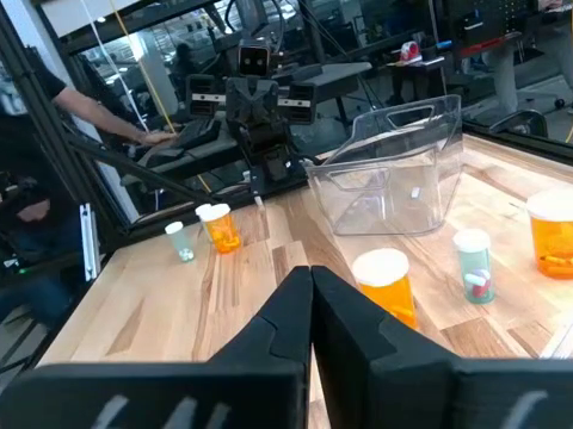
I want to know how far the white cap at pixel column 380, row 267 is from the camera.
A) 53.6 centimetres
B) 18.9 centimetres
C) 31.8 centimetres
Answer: C
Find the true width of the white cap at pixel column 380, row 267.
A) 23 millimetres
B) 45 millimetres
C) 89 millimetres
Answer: B
